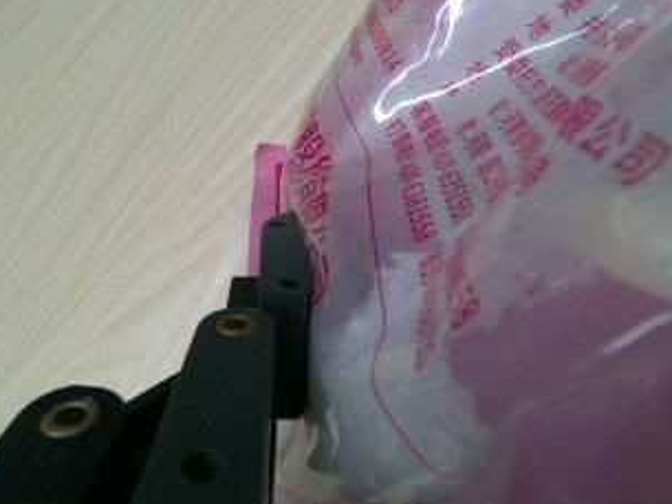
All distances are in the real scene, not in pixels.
Distance (point <38, 258>, point <84, 377>) = 2.9 inches
point <18, 67>/point <104, 318> closer to camera = point <104, 318>
point <117, 313> distance from viewpoint = 8.4 inches
point <38, 258> camera range = 9.3 inches
point <239, 75> distance to camera = 9.6 inches
